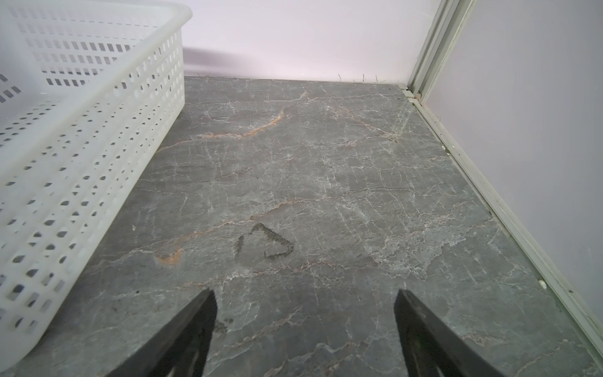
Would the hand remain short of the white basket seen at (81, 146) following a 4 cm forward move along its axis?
yes
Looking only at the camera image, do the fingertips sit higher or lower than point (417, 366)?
higher
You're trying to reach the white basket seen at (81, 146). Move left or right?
left
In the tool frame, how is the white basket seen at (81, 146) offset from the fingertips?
left by 14.6 cm / up by 4.4 cm / forward by 7.4 cm
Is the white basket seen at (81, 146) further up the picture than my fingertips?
yes
